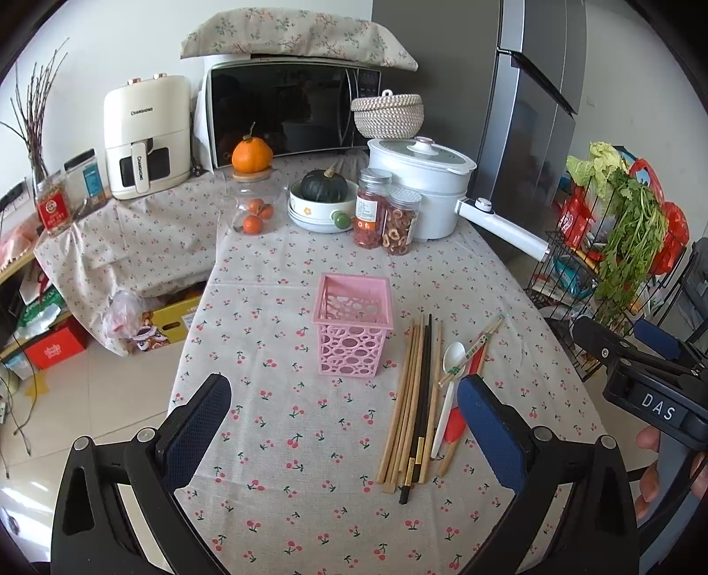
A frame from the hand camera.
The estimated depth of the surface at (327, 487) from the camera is 22.0 cm.
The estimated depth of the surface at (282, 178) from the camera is 55.9 cm.
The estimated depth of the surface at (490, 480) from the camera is 21.8 cm.
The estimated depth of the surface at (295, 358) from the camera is 33.6 cm.
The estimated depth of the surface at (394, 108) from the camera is 46.7 cm.
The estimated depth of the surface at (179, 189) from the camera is 53.0 cm.
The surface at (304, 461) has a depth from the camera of 23.9 cm.
